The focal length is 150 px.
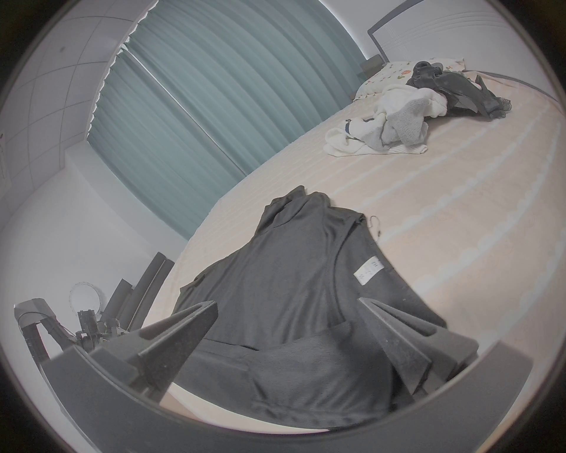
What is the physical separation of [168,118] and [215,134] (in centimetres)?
60.6

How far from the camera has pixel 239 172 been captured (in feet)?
5.40

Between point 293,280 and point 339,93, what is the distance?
168.8 cm

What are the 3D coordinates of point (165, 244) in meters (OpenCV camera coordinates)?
(-1.841, 0.287, 2.026)

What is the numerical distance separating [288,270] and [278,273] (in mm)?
21

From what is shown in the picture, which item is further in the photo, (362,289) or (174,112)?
(174,112)

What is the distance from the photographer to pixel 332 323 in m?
0.14

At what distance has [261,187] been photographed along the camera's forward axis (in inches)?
28.46

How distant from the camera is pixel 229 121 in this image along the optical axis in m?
1.29

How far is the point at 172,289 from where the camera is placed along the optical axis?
1.925 ft

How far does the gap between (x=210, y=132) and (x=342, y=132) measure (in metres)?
1.53

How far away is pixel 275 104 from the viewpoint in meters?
1.19

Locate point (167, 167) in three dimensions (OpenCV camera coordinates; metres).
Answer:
(-1.460, -0.744, 1.576)

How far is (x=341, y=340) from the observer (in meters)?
0.12

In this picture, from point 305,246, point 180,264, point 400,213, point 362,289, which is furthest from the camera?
point 180,264

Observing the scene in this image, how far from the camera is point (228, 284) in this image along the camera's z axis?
319mm

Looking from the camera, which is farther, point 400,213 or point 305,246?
point 305,246

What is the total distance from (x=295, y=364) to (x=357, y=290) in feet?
0.34

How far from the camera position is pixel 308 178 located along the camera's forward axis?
43.8 cm

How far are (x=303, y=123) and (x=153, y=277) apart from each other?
2.64m

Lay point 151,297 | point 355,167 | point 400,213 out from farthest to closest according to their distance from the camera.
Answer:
point 151,297 > point 355,167 > point 400,213

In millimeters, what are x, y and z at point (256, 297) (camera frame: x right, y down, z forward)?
(-45, 120, 242)

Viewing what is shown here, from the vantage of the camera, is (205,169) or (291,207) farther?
(205,169)
